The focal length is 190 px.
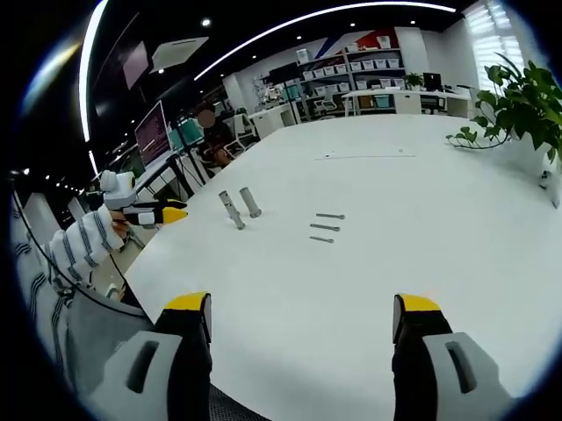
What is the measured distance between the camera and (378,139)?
55.1 centimetres

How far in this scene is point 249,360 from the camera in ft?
0.535

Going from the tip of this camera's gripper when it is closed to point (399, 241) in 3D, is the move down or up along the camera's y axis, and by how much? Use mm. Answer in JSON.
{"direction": "up", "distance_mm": 24}

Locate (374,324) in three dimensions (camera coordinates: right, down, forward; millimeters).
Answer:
(87, 118, 161)

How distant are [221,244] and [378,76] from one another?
17.078 ft

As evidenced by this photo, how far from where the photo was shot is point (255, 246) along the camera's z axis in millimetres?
316

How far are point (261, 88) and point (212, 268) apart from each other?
20.213 feet

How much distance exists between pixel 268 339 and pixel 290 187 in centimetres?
34.3

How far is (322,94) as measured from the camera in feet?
14.331

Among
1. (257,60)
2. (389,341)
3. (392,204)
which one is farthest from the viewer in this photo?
(257,60)

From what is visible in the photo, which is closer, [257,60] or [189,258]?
[189,258]

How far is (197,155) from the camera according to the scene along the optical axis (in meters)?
2.061

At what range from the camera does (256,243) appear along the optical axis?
323mm

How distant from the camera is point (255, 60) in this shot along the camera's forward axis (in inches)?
166.07

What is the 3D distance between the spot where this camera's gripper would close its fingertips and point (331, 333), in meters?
0.088

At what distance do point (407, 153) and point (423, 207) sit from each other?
0.767ft

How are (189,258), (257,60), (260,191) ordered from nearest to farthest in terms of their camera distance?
(189,258) → (260,191) → (257,60)

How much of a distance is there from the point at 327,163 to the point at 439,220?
336 mm

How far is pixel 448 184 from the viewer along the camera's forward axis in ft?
0.921

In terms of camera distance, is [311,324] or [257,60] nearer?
[311,324]

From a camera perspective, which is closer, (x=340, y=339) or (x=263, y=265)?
(x=340, y=339)

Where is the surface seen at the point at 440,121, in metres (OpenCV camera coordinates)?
(0.691, -0.441, 0.588)

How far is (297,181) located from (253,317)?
0.333 m

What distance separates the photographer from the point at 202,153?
2.183 m

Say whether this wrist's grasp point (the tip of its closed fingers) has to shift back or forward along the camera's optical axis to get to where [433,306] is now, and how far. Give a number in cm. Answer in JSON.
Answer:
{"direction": "back", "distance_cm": 3.0}

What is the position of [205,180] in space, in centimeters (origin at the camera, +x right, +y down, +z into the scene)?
(-109.3, -42.7, 209.1)

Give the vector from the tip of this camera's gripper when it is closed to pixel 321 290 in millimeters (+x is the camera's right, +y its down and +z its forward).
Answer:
(31, 33, 91)
